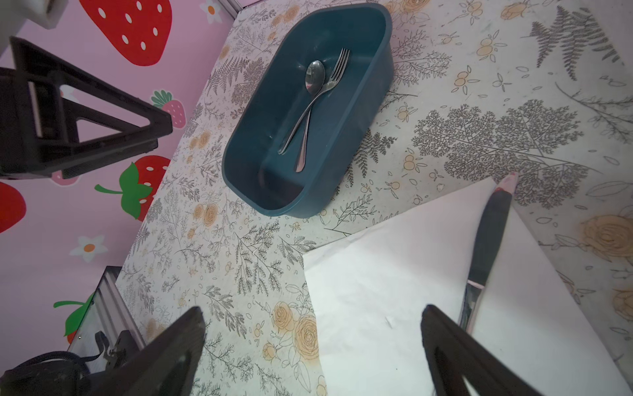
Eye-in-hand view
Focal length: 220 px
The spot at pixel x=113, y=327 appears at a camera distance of 17.6 inches.
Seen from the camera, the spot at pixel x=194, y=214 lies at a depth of 16.6 inches.
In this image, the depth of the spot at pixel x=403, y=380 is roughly 7.1 inches.
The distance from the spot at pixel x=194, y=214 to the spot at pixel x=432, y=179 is 15.8 inches.
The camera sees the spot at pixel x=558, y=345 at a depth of 5.7 inches.
